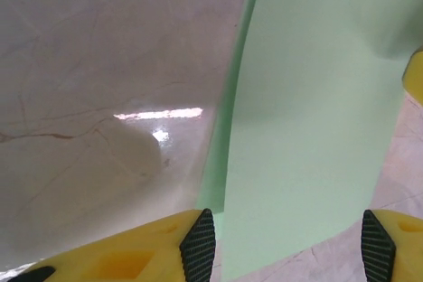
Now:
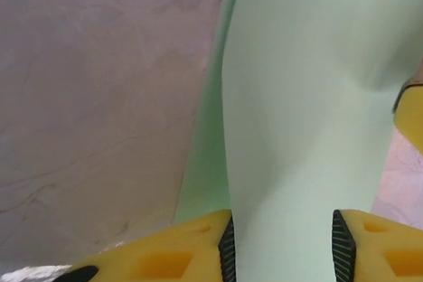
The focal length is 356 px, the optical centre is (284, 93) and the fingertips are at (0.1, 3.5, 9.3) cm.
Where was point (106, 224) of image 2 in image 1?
[151, 159]
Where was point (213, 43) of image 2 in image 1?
[244, 2]
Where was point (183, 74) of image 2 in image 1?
[218, 28]
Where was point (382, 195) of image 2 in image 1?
[391, 161]
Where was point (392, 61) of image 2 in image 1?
[404, 29]
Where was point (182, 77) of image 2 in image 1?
[217, 31]
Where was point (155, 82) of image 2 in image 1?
[195, 34]
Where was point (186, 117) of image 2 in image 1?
[220, 67]
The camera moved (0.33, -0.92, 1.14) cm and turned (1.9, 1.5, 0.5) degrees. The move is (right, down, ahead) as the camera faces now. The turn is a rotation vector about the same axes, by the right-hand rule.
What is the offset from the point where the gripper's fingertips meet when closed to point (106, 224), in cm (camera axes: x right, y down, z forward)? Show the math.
Same point in image 1: (151, 159)
Lens distortion: small
With the camera's turn undone = (151, 159) rotated by (-1.9, -1.5, -0.5) degrees = (140, 173)
Disparity in y = 173 - 224 = -51 px
Pixels from centre = 173 - 93 = 80 px
Depth = (focal length * move down - pixels from centre * move ahead) / disparity = (356 * (-0.92) - 80 * 1.14) / (-51) = (-327.52 - 91.2) / (-51) = -418.72 / (-51) = 8.2 cm
Right of the camera = (x - centre x) * depth / focal length = (106 - 284) * 8.2 / 356 = -4.1 cm
Down from the camera = (y - centre y) * depth / focal length = (224 - 93) * 8.2 / 356 = 3.0 cm
Offset = (right, down, depth) - fingertips = (-4.1, 3.0, 8.2) - (0.1, 3.5, 9.3) = (-4.2, -0.5, -1.1) cm
Would the fingertips close on that exact spot? maybe
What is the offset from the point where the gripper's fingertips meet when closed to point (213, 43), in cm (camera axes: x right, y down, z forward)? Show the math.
Same point in image 1: (244, 2)
Lens distortion: small
With the camera's turn undone = (244, 2) rotated by (-1.9, -1.5, -0.5) degrees = (234, 15)
Disparity in y = 15 - 43 = -28 px
Pixels from centre = 15 - 93 = -78 px
Depth = (focal length * move down - pixels from centre * move ahead) / disparity = (356 * (-0.92) - (-78) * 1.14) / (-28) = (-327.52 - (-88.92)) / (-28) = -238.6 / (-28) = 8.5 cm
Right of the camera = (x - centre x) * depth / focal length = (213 - 284) * 8.5 / 356 = -1.7 cm
Down from the camera = (y - centre y) * depth / focal length = (43 - 93) * 8.5 / 356 = -1.2 cm
Offset = (right, down, depth) - fingertips = (-1.7, -1.2, 8.5) - (0.1, 3.5, 9.3) = (-1.8, -4.7, -0.8) cm
Would the fingertips close on that exact spot? no
